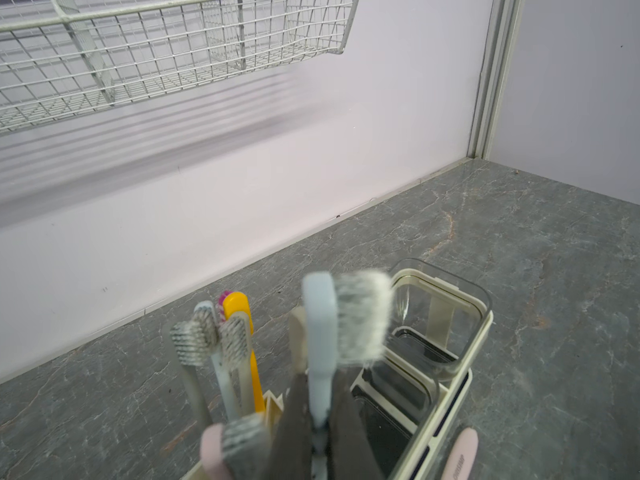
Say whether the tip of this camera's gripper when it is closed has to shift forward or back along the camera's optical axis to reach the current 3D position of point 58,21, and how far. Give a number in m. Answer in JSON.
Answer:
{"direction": "forward", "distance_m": 0.047}

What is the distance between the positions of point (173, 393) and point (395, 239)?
0.357 m

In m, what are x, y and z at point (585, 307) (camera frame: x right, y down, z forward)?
(0.295, 0.070, 0.310)

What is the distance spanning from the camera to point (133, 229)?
1.218 ft

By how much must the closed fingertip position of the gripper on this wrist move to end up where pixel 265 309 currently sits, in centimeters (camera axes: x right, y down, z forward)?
(-7.1, 4.0, 27.1)

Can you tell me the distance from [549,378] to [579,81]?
0.489m

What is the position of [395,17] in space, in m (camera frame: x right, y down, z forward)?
(0.120, -0.335, 0.434)

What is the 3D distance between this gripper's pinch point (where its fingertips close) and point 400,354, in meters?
0.112

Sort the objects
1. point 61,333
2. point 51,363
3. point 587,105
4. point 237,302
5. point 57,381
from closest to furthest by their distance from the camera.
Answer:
point 237,302 → point 57,381 → point 51,363 → point 61,333 → point 587,105

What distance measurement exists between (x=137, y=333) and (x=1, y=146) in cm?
24.8

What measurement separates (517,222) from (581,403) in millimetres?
264

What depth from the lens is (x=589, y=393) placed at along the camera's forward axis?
0.246 m

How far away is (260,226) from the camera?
0.466m

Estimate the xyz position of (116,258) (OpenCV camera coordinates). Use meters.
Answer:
(-0.289, 0.025, 0.374)

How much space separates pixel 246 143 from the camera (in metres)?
0.402

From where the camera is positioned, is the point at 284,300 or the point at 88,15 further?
the point at 284,300

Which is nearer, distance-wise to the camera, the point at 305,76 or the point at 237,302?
the point at 237,302

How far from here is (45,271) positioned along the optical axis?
0.339 metres

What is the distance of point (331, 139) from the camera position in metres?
0.468

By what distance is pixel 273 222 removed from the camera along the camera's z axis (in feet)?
1.563

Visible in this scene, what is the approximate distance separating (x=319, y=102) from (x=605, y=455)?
0.476 metres

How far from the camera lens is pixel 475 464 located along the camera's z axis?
220mm

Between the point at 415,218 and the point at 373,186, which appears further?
the point at 373,186

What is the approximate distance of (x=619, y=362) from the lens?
0.860ft

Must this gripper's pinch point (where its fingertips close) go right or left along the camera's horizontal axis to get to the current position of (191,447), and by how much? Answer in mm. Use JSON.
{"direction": "left", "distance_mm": 119}

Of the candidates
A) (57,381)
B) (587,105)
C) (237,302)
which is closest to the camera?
(237,302)

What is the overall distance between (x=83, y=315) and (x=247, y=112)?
1.190 feet
